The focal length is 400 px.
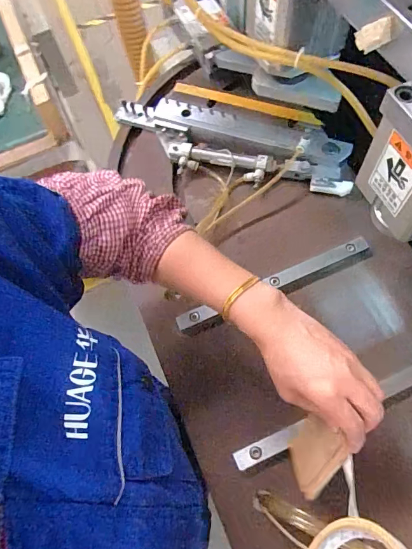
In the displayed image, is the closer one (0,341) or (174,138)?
(0,341)

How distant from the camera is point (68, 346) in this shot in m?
0.273

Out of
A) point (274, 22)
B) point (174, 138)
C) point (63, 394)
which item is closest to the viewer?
point (63, 394)

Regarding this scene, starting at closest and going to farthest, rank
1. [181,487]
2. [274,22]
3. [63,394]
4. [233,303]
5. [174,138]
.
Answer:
[63,394] → [181,487] → [233,303] → [274,22] → [174,138]

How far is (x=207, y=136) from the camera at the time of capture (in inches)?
25.64

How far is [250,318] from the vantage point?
1.228 feet

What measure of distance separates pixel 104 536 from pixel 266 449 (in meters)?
0.251

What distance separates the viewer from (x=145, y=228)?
1.316 ft

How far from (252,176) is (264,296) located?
0.305m

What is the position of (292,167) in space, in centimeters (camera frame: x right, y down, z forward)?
(13.1, -16.4, 61.0)

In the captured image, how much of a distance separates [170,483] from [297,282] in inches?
12.96

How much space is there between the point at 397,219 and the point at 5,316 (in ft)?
1.207

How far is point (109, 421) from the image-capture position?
0.286 metres

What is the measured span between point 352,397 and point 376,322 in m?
0.210

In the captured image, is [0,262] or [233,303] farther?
[233,303]

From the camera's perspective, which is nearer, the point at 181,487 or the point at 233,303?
the point at 181,487

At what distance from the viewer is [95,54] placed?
2182 mm

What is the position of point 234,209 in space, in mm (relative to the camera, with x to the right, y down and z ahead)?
(42, -98, 599)

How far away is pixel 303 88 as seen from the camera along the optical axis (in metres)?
0.559

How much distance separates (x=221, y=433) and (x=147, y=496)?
234 millimetres

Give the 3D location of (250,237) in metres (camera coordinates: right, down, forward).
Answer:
(0.068, -0.057, 0.606)

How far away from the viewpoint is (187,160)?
639mm

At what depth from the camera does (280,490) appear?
0.479m
